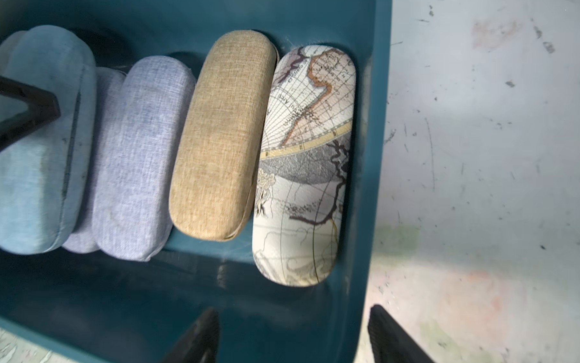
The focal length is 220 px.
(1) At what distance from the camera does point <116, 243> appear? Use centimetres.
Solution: The depth is 16.9 cm.
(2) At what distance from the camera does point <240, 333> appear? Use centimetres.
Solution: The depth is 14.7 cm.
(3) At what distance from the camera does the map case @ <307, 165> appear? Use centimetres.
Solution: The depth is 14.4 cm.
